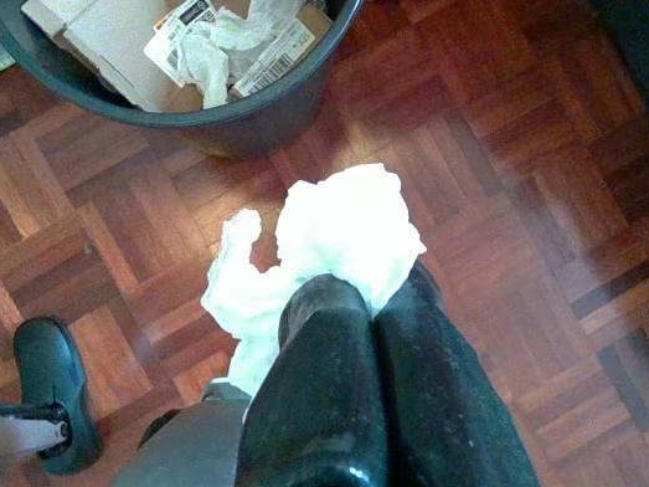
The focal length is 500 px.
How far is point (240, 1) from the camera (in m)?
0.493
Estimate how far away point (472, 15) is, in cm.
64.6
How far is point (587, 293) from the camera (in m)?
0.664
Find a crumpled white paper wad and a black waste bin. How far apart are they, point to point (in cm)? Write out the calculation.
Crumpled white paper wad: at (338, 226), depth ≈ 8.9 cm
Black waste bin: at (251, 114), depth ≈ 38.5 cm
Difference in the image plane ≈ 12.6 cm
Depth difference = 38.5 − 8.9 = 29.6 cm
Straight-line distance = √(difference in the image plane² + depth difference²) = √(12.6² + 29.6²) = 32.2 cm
